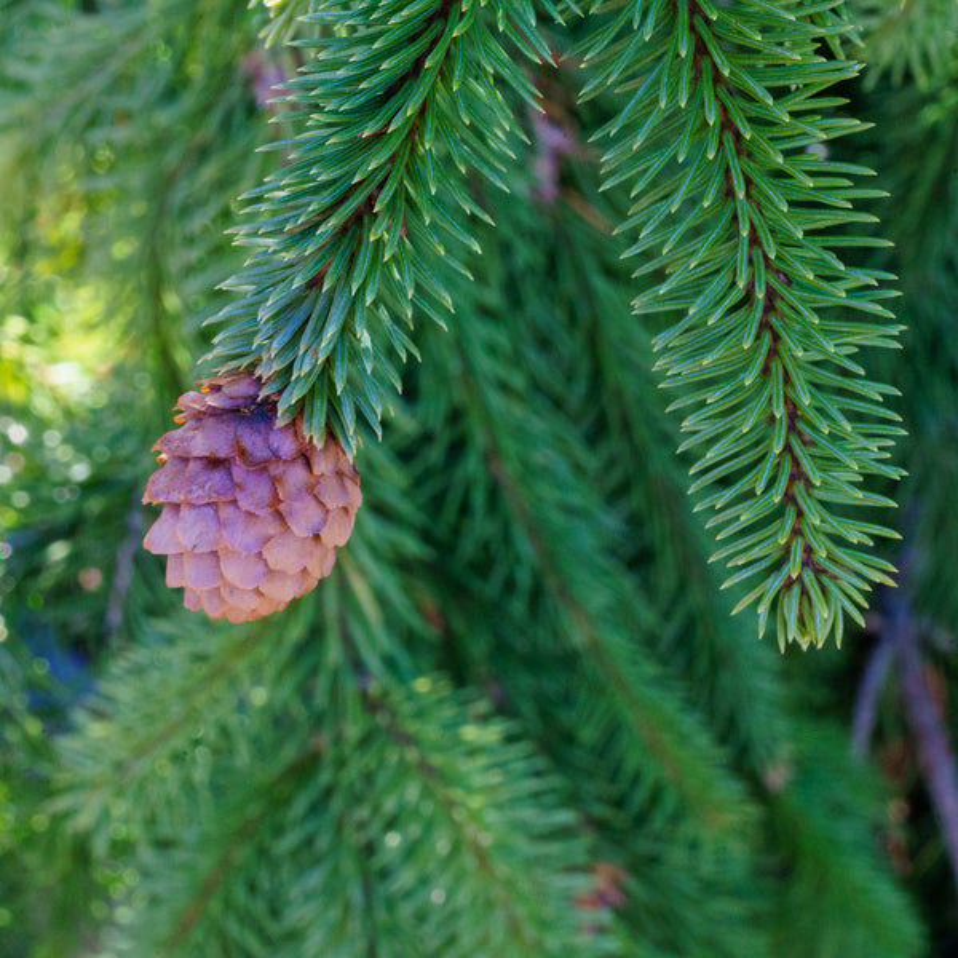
Question: Determine whether the pine cone @ (246, 502) is located at a distance greater than 500 mm from the camera.
Answer: No

Question: Would you say the brown twig @ (869, 696) or the point at (795, 342) is farther from the camera?
Answer: The brown twig @ (869, 696)

Question: which of the point at (733, 189) and the point at (345, 618) does the camera see from farther away
Answer: The point at (345, 618)

Question: What is the depth value of the point at (11, 345)? (Unit: mm)
Answer: 454 mm

Question: how far apart the point at (11, 345) and the pine cone @ (246, 502)
(Unit: mm)
Answer: 229 mm

Question: Measure the point at (733, 189) to the brown twig @ (869, 696), straight line. (Unit: mm)
Answer: 288 mm

Question: Next, the distance between the point at (345, 618) and the point at (795, 342). (Unit: mm)
Answer: 146 mm

